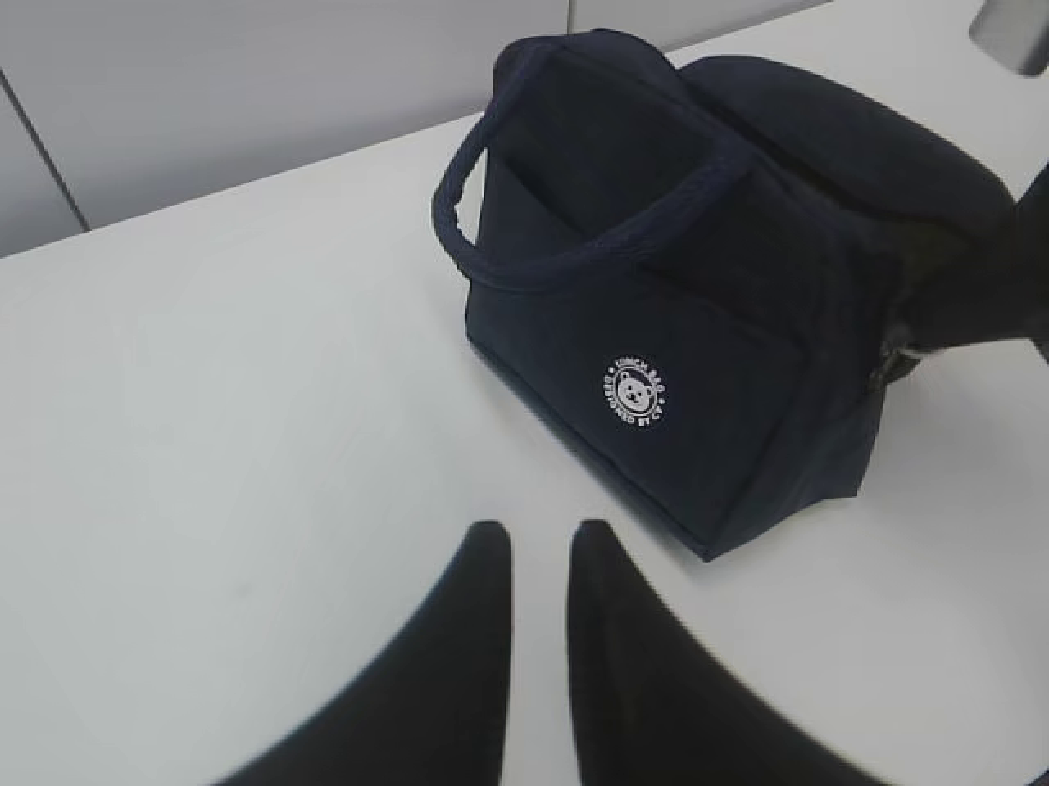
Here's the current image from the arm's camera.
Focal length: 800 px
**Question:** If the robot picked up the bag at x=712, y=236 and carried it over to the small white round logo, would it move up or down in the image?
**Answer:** down

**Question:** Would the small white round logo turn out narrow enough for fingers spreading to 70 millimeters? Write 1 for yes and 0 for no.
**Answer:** 1

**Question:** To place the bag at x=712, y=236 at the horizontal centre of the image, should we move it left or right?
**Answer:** left

